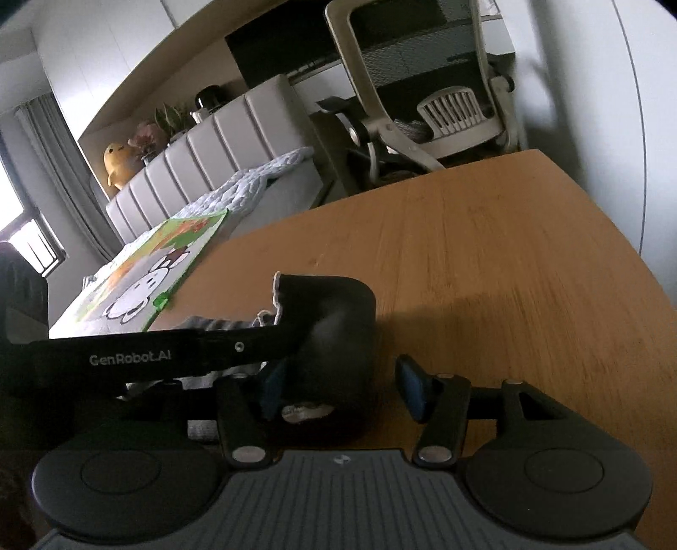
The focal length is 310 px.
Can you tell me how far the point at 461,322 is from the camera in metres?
0.177

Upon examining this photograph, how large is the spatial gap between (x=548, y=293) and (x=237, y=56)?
72.95 inches

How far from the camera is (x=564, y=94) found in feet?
2.140

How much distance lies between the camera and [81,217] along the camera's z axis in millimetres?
1952

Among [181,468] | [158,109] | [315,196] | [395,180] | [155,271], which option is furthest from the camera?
[158,109]

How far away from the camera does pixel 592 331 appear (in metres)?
0.127

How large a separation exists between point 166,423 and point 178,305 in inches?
15.14

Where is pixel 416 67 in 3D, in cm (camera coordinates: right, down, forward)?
(19.9, -59.1, 67.8)

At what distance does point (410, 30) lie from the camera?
0.596 meters

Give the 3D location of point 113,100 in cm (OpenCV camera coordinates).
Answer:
(-137.6, -112.5, 125.7)

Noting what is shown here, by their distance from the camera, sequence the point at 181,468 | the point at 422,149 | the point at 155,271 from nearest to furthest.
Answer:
the point at 181,468, the point at 155,271, the point at 422,149

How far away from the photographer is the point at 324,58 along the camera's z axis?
128.9 cm

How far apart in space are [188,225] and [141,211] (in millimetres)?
1070

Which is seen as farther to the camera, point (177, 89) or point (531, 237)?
point (177, 89)

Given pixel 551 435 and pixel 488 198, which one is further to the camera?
pixel 488 198

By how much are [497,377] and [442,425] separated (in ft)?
0.294

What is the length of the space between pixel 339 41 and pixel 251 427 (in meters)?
0.795

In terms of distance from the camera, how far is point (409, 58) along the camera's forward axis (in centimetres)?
65.7

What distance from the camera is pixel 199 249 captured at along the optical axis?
0.531m

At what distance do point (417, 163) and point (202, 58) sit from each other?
164.6 cm

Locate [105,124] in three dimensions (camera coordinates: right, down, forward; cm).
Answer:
(-166.1, -114.4, 151.1)

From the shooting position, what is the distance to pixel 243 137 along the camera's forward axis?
1213 millimetres

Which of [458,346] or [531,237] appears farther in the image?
[531,237]
